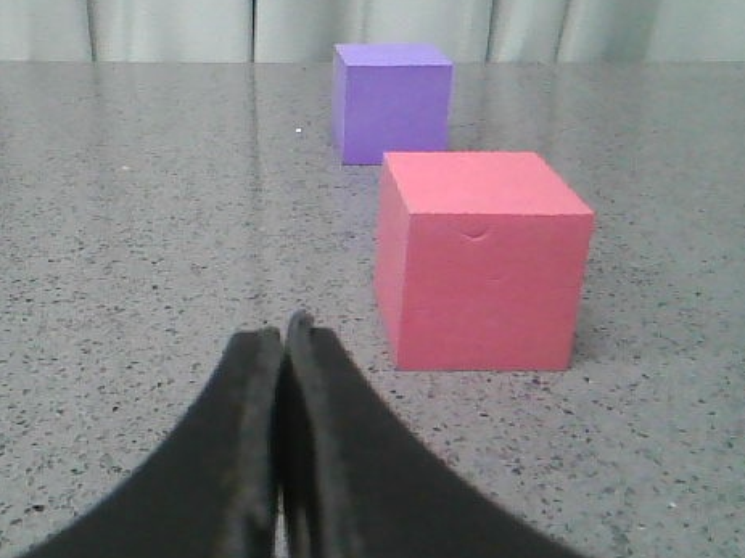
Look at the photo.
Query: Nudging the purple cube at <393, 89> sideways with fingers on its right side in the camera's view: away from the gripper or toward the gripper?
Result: Toward the gripper.
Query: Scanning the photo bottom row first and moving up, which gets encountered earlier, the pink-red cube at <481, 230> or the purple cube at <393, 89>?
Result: The pink-red cube.
